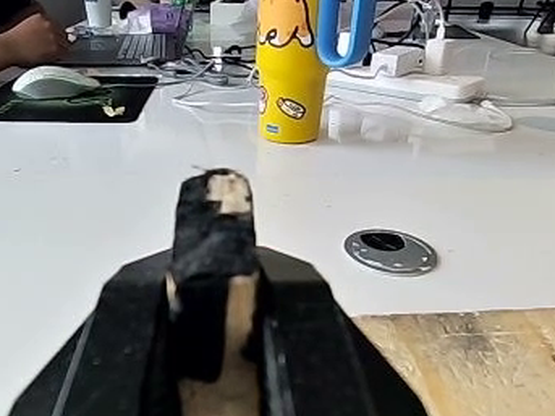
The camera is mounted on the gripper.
> Range to the black-tipped leg at [214, 229] in cm? Reply in plain English.
Along the camera's viewing axis, the black-tipped leg at [214, 229] is 7.3 centimeters out.
> Tell me the distance from the camera to the spot at [2, 290]. Give it in cm. Reply in plain English.
Looking through the camera, the spot at [2, 290] is about 26.6 centimeters away.
> Estimate the distance between the camera and the spot at [29, 331]. Give it in cm. Reply in plain English.
The range from the camera to the spot at [29, 331] is 23.6 centimeters.
> Does the camera see the spot at [439, 295] from a shorter distance than the spot at [217, 376]?
No
> how far is the spot at [241, 152] from the black-tipped leg at [214, 229] in real life
Give it in cm. Reply in plain English.
As the crow flies, the black-tipped leg at [214, 229] to the spot at [241, 152] is 43.0 centimeters.
> Is the spot at [122, 347] nearer to the camera than the spot at [408, 368], or the other way round? Reply in plain English.
Looking at the spot at [408, 368] and the spot at [122, 347], the camera sits closer to the spot at [122, 347].
> Quick one: depth of the spot at [241, 152] in cm? Reply in plain English.
The spot at [241, 152] has a depth from the camera of 49.8 centimeters.
> How far are the spot at [408, 368] and the spot at [122, 347] from each other in cm? Reply in plain English.
A straight line from the spot at [408, 368] to the spot at [122, 347] would be 16.0 centimeters long.
